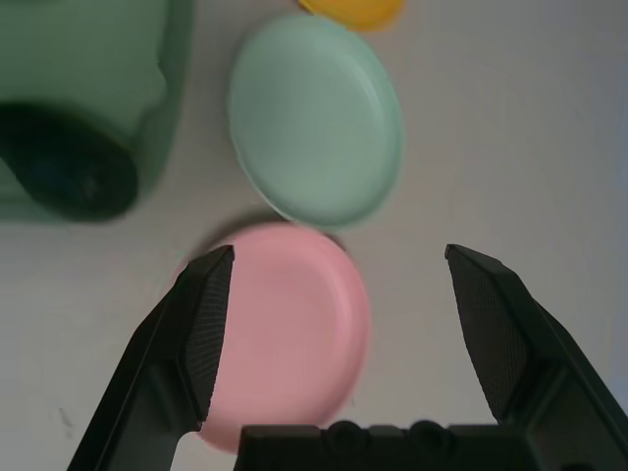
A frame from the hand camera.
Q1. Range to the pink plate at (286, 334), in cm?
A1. 35.4cm or so.

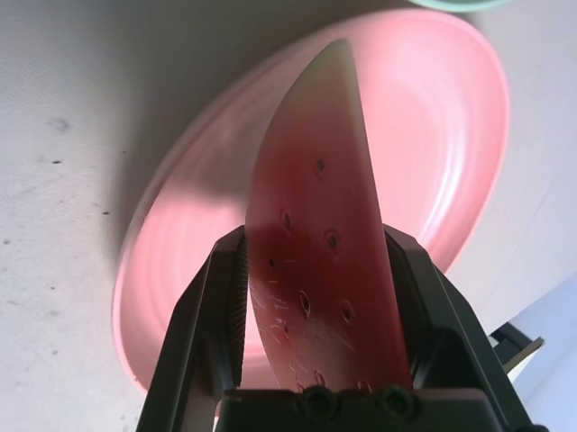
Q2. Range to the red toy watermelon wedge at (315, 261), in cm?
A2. 9.5cm or so.

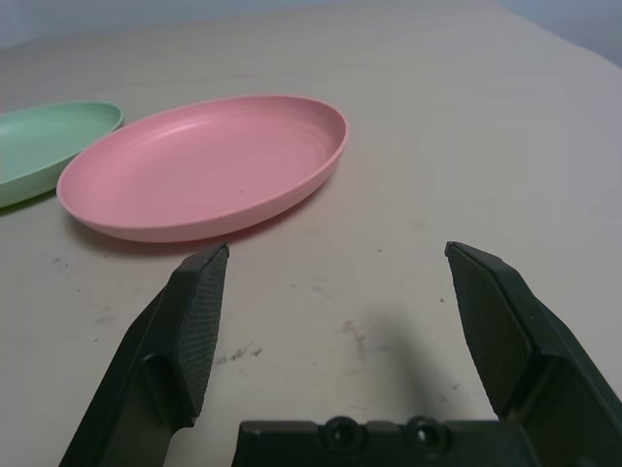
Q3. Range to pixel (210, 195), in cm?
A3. 24.8cm or so.

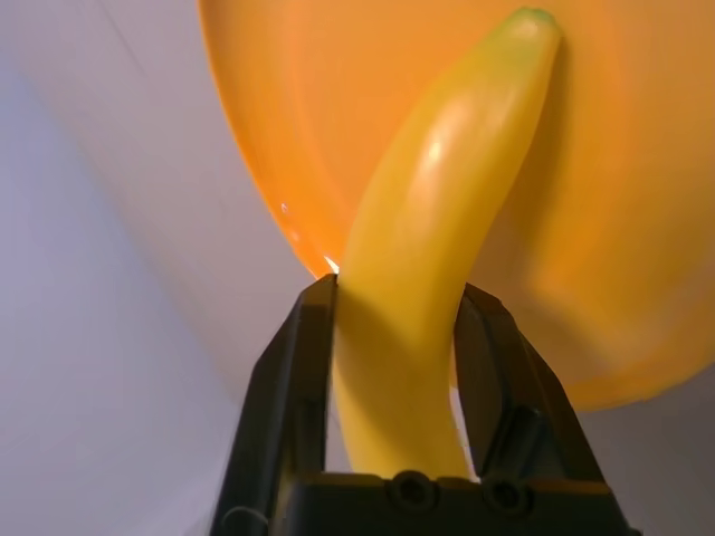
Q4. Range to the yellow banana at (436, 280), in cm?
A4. 10.4cm or so.

